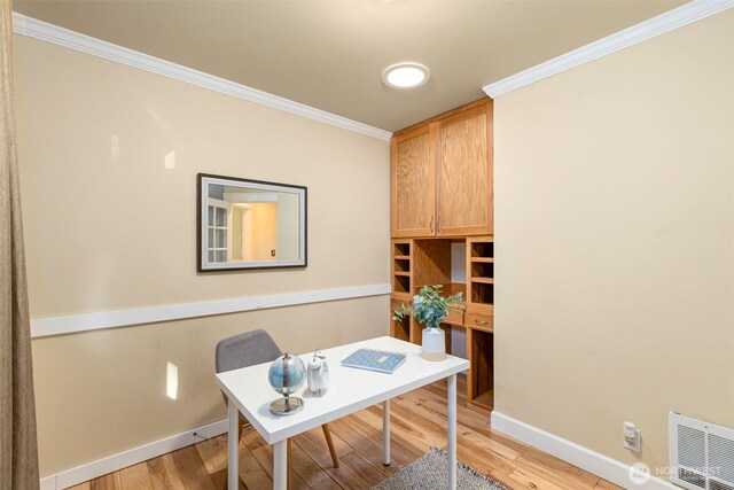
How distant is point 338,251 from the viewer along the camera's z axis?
9.61 feet

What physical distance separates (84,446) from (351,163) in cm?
264

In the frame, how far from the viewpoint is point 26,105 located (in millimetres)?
1668

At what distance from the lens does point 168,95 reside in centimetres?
206

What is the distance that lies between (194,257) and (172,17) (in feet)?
4.41

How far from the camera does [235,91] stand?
2.31 meters

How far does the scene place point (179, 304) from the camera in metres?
2.10

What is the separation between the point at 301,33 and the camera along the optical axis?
5.76 ft

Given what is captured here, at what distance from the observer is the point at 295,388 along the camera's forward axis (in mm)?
1190

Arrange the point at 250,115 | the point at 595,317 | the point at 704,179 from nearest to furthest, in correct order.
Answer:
the point at 704,179 → the point at 595,317 → the point at 250,115

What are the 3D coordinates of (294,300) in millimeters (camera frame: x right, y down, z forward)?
(-583, 441, 2602)

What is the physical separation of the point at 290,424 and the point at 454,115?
2.51m

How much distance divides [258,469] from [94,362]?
1.12m

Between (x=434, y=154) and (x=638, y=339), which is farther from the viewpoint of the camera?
(x=434, y=154)

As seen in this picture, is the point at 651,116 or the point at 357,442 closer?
the point at 651,116

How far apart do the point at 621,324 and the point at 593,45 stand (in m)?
1.58

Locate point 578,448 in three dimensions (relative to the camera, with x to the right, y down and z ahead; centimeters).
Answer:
(126, 120, 193)

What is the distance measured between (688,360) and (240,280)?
262cm

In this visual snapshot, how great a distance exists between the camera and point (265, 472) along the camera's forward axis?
74.6 inches

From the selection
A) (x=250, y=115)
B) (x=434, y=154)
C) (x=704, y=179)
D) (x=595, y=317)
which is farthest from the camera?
(x=434, y=154)

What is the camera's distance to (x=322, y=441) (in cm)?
220

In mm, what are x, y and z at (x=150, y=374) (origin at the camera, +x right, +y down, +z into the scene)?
(-1327, 795, 1995)

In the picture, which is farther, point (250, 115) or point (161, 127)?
point (250, 115)
